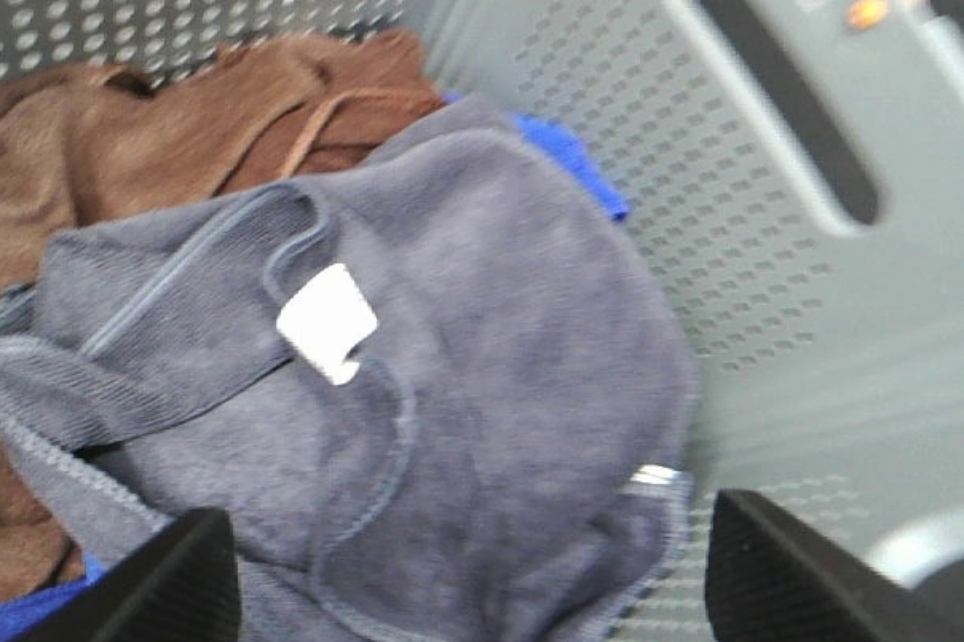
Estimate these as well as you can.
**If the camera had to face the grey basket at (792,155) squarely, which way would it rotate, right or left?**
Right

**Turned upside down by a half turn, would the image show the small white tag at (327,318) in its left half?**
No

**Suppose the picture is shown in a mirror. Does the grey basket at (792,155) then appear on the left?**
Yes

